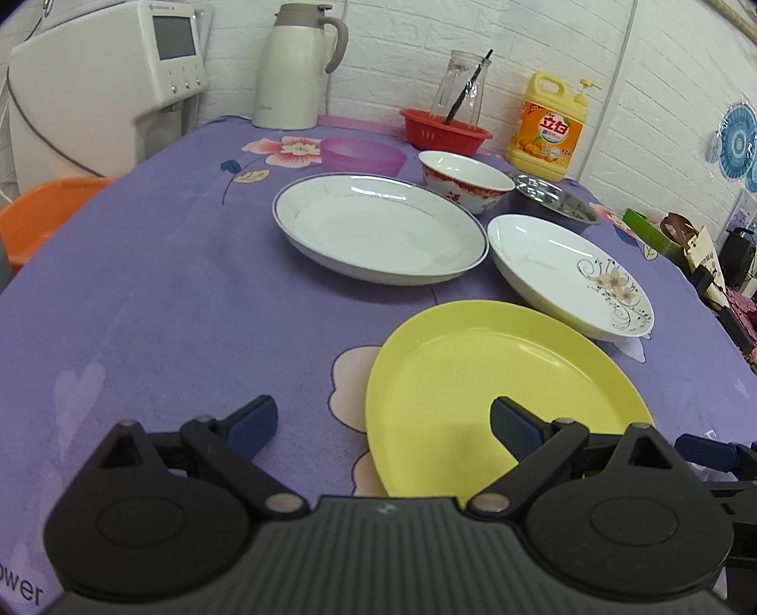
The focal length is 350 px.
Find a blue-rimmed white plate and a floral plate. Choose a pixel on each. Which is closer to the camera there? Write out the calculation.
Blue-rimmed white plate: pixel (379, 227), depth ≈ 29.4 cm
Floral plate: pixel (568, 272), depth ≈ 32.4 cm
Depths: 29.4 < 32.4
Closer: blue-rimmed white plate
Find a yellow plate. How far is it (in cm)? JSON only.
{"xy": [502, 379], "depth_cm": 19.9}
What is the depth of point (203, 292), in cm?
20.2
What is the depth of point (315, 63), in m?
0.494
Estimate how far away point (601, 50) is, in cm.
54.9
